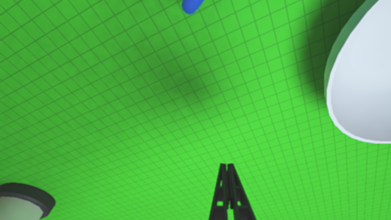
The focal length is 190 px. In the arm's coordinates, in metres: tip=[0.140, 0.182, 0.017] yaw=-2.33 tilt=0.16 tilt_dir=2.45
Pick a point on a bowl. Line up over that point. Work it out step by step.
Bowl: pixel (380, 65)
Spot straight below the gripper: (221, 104)
Gap right in the picture ≈ 0.162 m
Gap up in the picture ≈ 0.049 m
Picture right, in the arm's axes = (cos(yaw), sin(yaw)) = (cos(-2.33), sin(-2.33)) = (-0.688, -0.725)
Picture up, in the arm's axes = (-sin(yaw), cos(yaw)) = (0.725, -0.688)
Move = gap right · picture right + gap up · picture up = 0.162 · (-0.688, -0.725) + 0.049 · (0.725, -0.688) = (-0.076, -0.151) m
Goal = tip + move = (0.140, 0.182) + (-0.076, -0.151) = (0.064, 0.031) m
Distance to move = √((-0.076)² + (-0.151)²) = 0.169 m
Lined up to begin with (within 0.02 m)? 0.169 ≥ 0.02, so no
